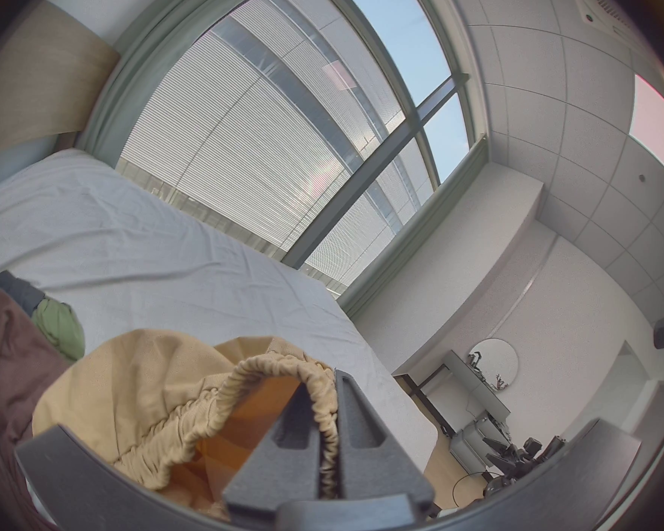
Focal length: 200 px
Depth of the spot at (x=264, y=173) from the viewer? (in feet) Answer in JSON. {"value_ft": 3.8}
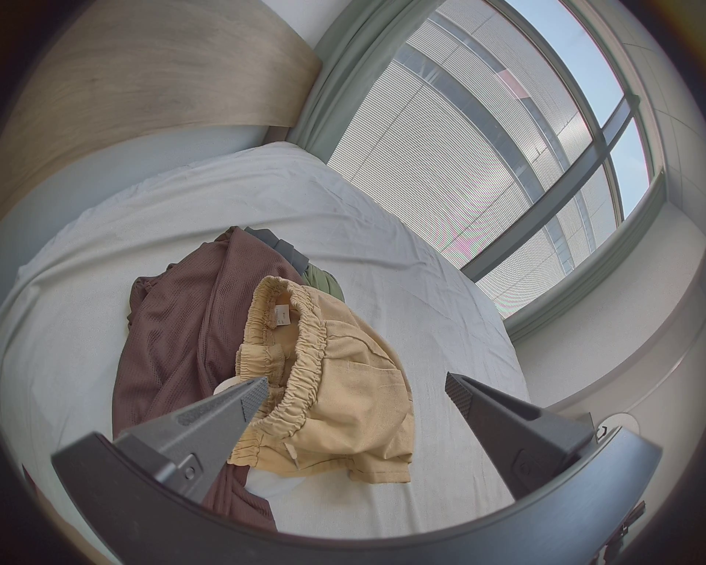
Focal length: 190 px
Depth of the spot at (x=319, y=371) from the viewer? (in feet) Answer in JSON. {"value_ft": 0.5}
